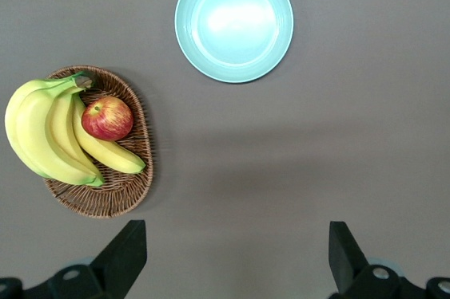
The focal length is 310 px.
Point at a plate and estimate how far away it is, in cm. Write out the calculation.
Location: (233, 19)
Edges: (175, 21), (292, 21)
Apparent size = 292 − 175 = 117 px
True size ≈ 19.7 cm
Distance from the camera = focal length × true size ÷ apparent size = 310 × 19.7 ÷ 117 = 52.2 cm
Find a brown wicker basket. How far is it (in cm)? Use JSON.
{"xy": [121, 193], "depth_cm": 57.9}
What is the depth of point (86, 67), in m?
0.517
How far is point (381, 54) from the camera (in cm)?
54.6
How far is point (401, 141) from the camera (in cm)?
57.1
